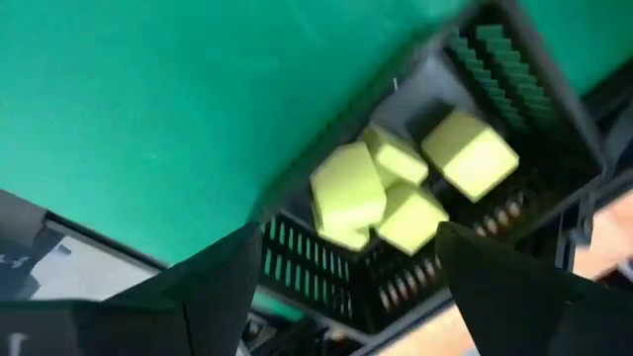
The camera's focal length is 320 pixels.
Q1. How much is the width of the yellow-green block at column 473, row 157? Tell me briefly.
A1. That'd be about 4.5 centimeters.

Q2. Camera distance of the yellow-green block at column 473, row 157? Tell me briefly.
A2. 16.3 centimeters.

